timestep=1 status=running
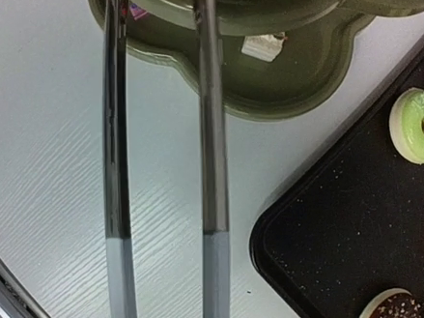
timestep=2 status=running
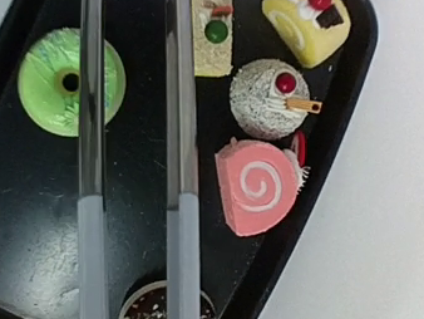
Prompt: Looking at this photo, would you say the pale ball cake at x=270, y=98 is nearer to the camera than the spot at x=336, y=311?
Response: yes

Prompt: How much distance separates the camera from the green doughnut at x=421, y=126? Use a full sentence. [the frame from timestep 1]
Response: The green doughnut at x=421, y=126 is at a depth of 10.7 inches.

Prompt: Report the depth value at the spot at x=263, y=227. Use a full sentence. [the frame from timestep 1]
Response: The spot at x=263, y=227 has a depth from the camera of 10.7 inches.

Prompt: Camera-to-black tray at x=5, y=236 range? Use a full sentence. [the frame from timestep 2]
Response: In camera coordinates, the black tray at x=5, y=236 has a depth of 10.9 inches.

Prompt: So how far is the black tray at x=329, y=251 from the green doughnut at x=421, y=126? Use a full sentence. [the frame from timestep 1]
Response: The estimated distance from the green doughnut at x=421, y=126 to the black tray at x=329, y=251 is 5.8 inches.

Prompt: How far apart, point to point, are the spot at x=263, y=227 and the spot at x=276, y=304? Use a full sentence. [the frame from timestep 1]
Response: Going straight from the spot at x=263, y=227 to the spot at x=276, y=304 covers 3.3 inches.

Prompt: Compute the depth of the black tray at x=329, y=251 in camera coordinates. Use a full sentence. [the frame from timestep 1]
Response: Measured from the camera, the black tray at x=329, y=251 is 11.4 inches away.

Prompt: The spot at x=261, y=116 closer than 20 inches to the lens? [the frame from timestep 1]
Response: yes

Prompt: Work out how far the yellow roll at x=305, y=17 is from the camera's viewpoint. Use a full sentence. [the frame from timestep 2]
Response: The distance from the camera to the yellow roll at x=305, y=17 comes out to 10.1 inches.

